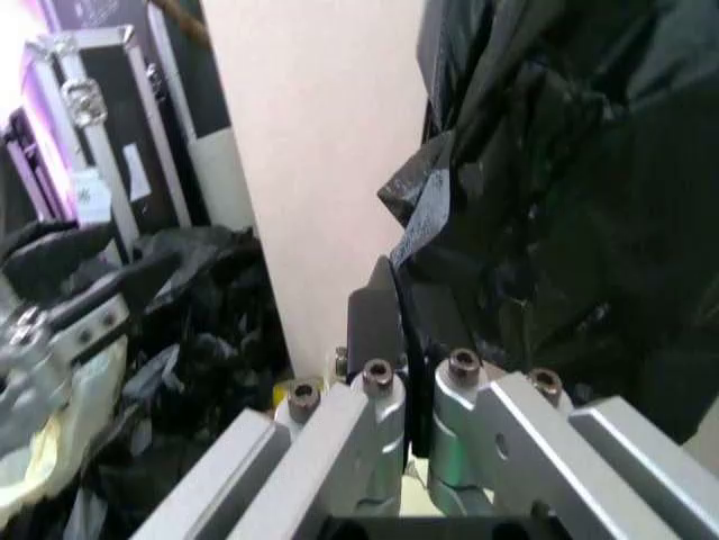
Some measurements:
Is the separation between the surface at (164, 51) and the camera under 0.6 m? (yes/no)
no

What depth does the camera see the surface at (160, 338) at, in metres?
0.778 m

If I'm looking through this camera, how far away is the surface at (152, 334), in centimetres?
77.4 cm

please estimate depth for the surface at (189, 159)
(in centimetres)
112.9 cm

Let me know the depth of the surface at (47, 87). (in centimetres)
84.4 cm

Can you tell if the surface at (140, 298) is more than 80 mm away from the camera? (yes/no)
yes

